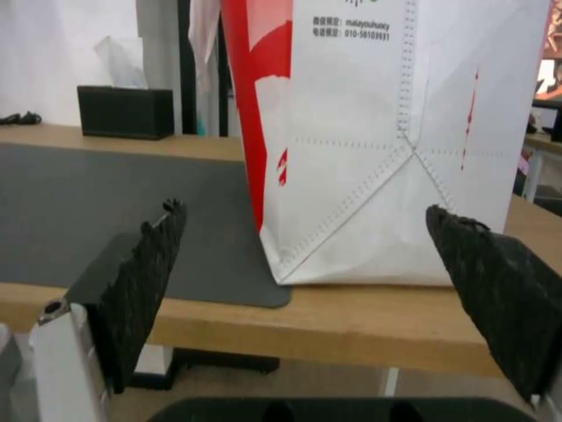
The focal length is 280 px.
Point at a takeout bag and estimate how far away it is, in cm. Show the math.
Location: (381, 146)
Endpoints: (243, 143), (523, 143)
Size in pixels = 523 - 243 = 280 px
Physical size: about 24.7 cm
Distance = focal length * physical size / size in pixels = 280 * 24.7 / 280 = 24.7 cm
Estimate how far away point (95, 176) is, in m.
0.476
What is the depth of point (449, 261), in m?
0.107
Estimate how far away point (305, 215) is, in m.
0.243
